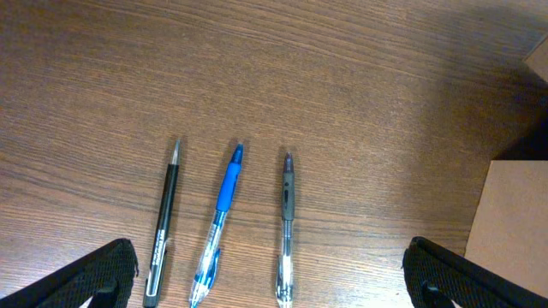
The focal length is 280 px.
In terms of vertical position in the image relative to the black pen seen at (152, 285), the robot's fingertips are further up.
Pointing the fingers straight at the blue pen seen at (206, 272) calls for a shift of 55 millimeters left and 114 millimeters down.
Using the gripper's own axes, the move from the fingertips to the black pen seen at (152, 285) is 97 millimeters left, 119 millimeters down and 81 millimeters forward.
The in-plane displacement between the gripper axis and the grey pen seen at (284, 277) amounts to 9 millimeters right and 123 millimeters down.
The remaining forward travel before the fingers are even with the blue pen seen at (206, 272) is 90 millimeters.
